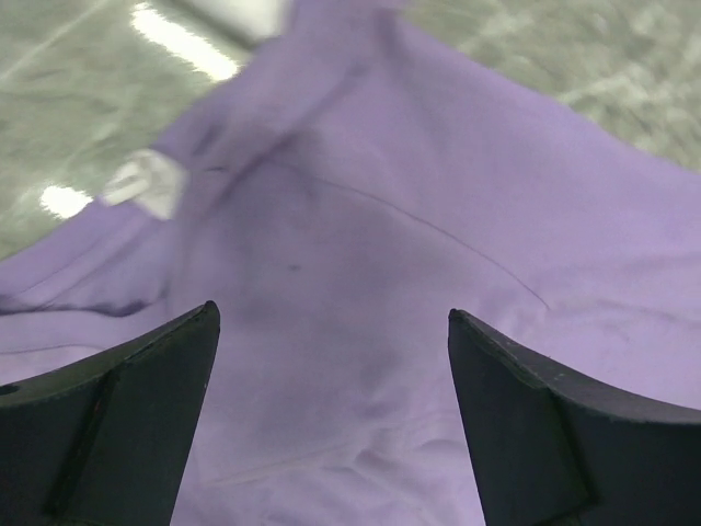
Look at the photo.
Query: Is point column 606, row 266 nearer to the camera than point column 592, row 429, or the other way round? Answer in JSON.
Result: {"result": "point column 592, row 429"}
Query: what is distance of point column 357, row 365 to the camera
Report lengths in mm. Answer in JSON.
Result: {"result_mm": 241}
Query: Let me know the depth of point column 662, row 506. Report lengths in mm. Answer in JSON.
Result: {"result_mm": 52}
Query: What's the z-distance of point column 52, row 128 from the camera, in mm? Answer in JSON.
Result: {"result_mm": 172}
